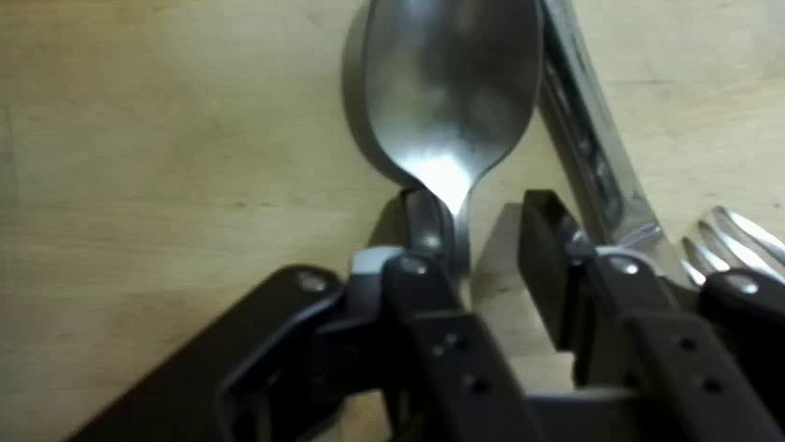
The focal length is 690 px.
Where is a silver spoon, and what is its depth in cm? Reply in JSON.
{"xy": [454, 36], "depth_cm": 15.2}
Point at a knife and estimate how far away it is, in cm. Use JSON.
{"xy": [591, 150], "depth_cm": 17.4}
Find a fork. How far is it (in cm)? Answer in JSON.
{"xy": [771, 251], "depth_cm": 18.5}
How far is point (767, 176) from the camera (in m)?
0.18
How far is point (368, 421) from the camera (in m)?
0.18
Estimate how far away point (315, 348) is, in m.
0.12
